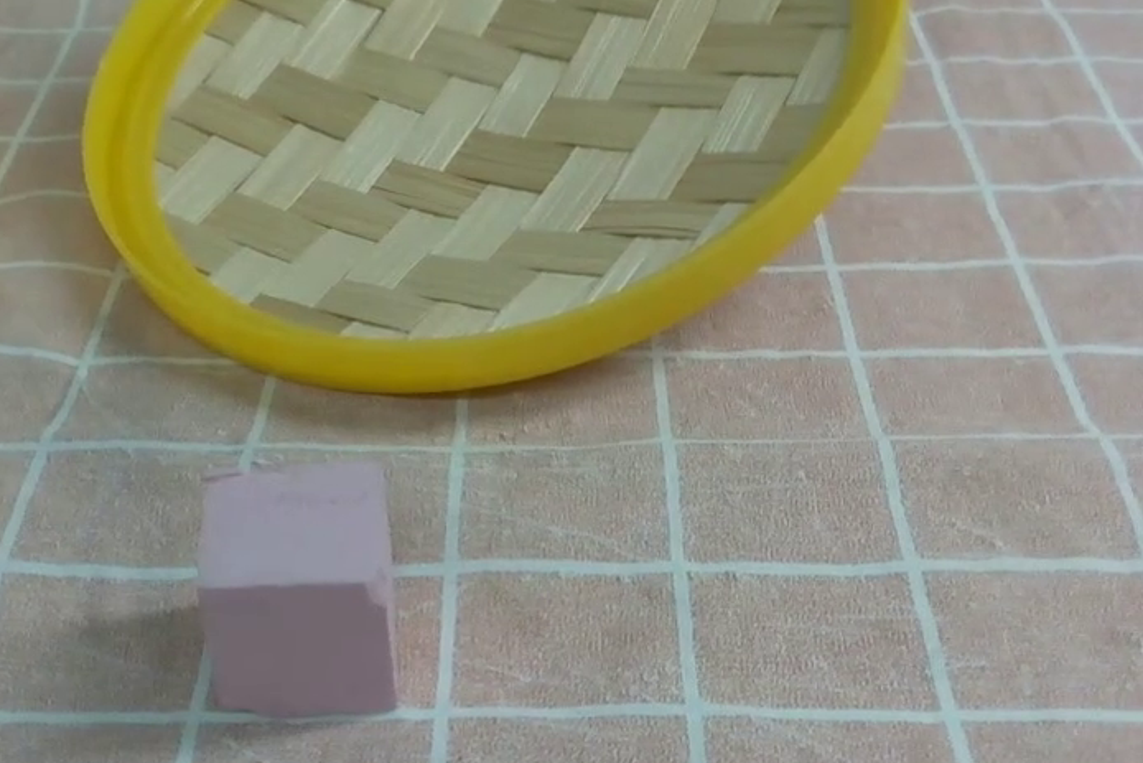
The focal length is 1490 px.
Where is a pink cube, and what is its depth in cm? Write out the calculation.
Pixel: (298, 617)
Edge pixels: (289, 469), (303, 716)
Size in the image = √((303 − 289)² + (716 − 469)²) = 247 px
True size ≈ 4.8 cm
Distance = focal length × true size ÷ size in the image = 1490 × 4.8 ÷ 247 = 29.0 cm
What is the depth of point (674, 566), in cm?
31.7
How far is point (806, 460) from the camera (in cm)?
33.8
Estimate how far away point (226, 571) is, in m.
0.27
